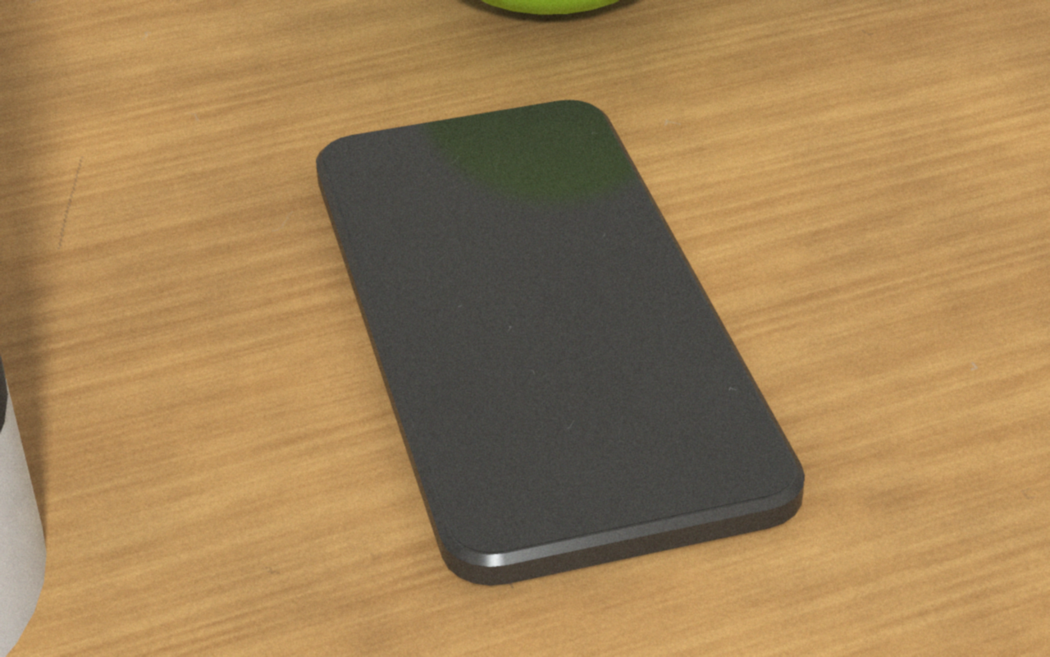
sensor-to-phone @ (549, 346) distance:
41.4 cm
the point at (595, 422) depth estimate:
39.6 cm
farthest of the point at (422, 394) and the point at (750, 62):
the point at (750, 62)
